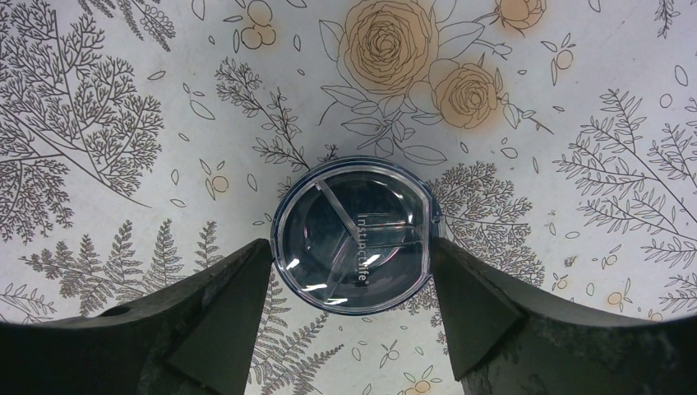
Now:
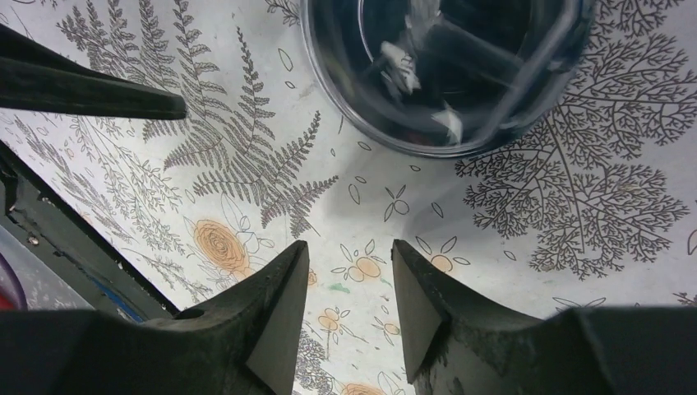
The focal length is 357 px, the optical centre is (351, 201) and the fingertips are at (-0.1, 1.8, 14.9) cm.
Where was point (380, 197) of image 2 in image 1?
[376, 351]
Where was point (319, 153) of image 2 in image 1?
[328, 330]
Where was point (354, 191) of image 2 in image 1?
[356, 352]
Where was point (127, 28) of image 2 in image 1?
[134, 257]
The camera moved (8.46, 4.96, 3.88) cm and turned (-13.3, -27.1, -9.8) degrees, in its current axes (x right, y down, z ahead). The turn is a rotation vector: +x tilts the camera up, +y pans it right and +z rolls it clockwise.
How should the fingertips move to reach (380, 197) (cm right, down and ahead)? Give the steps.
Match in image 1: (376, 351)
Lens distortion: small
Without the rotation = (376, 351) rotated by (13.3, 27.1, 9.8) degrees = (534, 291)
Shift in x = 534 - 380 = 154 px
Pixels from centre = 534 - 351 = 183 px
Depth = (focal length * move right - pixels from centre * move ahead) / shift = (357 * 8.46 - 183 * 3.88) / 154 = (3020.22 - 710.04) / 154 = 2310.18 / 154 = 15.0 cm
Right of the camera = (x - centre x) * depth / focal length = (380 - 351) * 15.0 / 357 = 1.2 cm
Down from the camera = (y - centre y) * depth / focal length = (197 - 201) * 15.0 / 357 = -0.2 cm
Offset = (right, down, depth) - fingertips = (1.2, -0.2, 15.0) - (-0.1, 1.8, 14.9) = (1.3, -2.0, 0.1) cm
Would closing now pinch that exact spot? no
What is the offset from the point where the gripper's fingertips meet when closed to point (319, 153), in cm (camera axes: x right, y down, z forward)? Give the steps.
Match in image 1: (328, 330)
Lens distortion: small
Without the rotation = (328, 330) rotated by (13.3, 27.1, 9.8) degrees = (486, 256)
Shift in x = 486 - 319 = 167 px
Pixels from centre = 486 - 351 = 135 px
Depth = (focal length * move right - pixels from centre * move ahead) / shift = (357 * 8.46 - 135 * 3.88) / 167 = (3020.22 - 523.8) / 167 = 2496.42 / 167 = 14.9 cm
Right of the camera = (x - centre x) * depth / focal length = (319 - 351) * 14.9 / 357 = -1.3 cm
Down from the camera = (y - centre y) * depth / focal length = (153 - 201) * 14.9 / 357 = -2.0 cm
Offset = (right, down, depth) - fingertips = (-1.3, -2.0, 14.9) - (-0.1, 1.8, 14.9) = (-1.2, -3.8, 0.0) cm
Would closing now pinch that exact spot? no
